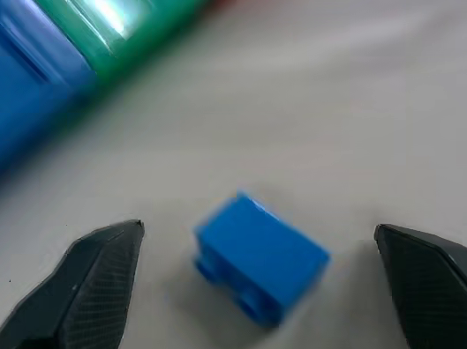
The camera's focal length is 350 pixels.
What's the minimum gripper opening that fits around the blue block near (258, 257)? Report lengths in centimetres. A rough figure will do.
3 centimetres
